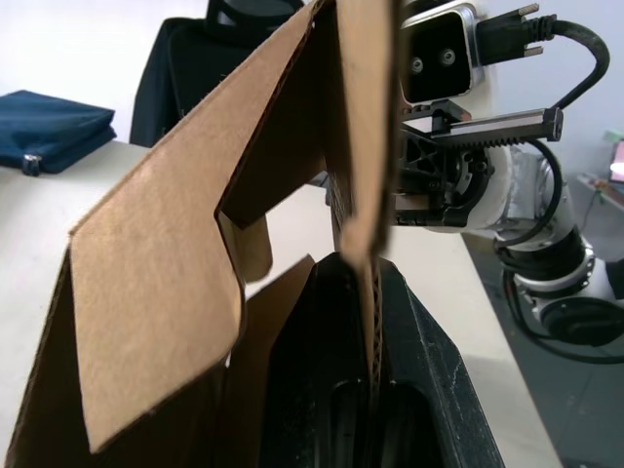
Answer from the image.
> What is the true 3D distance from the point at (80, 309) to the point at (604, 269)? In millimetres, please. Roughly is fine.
374 mm
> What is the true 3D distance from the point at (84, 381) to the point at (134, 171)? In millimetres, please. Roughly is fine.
37 mm
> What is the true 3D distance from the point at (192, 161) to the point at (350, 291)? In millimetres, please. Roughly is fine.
37 mm
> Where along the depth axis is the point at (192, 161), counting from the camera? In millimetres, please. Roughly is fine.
64 mm
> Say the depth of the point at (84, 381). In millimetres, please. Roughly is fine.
61 mm
